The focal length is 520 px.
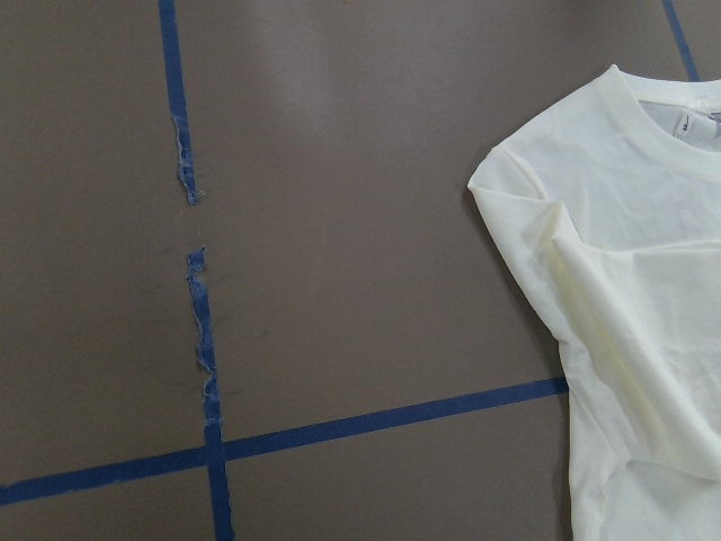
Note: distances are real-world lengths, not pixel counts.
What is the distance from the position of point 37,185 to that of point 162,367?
12.8cm

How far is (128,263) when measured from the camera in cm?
29.7

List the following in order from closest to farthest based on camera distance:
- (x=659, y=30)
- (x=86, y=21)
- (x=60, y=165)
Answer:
(x=60, y=165), (x=86, y=21), (x=659, y=30)

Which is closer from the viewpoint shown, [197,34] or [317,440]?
[317,440]

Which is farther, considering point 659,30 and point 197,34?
point 659,30

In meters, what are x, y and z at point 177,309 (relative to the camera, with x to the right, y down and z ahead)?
(-0.104, 0.020, 0.296)

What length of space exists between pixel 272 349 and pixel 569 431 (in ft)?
0.618

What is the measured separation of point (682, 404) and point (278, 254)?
266 millimetres

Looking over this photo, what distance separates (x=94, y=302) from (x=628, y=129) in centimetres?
37.9

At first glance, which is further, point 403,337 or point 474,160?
point 474,160

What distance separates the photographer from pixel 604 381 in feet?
1.077

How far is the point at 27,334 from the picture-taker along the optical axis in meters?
0.278

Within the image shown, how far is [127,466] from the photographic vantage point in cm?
27.2

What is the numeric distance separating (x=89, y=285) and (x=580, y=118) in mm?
345

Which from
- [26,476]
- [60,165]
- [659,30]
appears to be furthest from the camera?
[659,30]

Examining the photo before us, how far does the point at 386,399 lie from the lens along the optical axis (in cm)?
30.6

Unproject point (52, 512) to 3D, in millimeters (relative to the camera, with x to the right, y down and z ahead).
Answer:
(-154, 119, 261)

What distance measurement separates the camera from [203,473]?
10.94 inches

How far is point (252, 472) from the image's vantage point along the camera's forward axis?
28.3 cm

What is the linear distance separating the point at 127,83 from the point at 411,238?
201 mm

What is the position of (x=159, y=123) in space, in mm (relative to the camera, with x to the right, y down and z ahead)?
(-124, -92, 322)

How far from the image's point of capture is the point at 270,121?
0.336 meters

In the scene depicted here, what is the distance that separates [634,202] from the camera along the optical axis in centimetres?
37.4
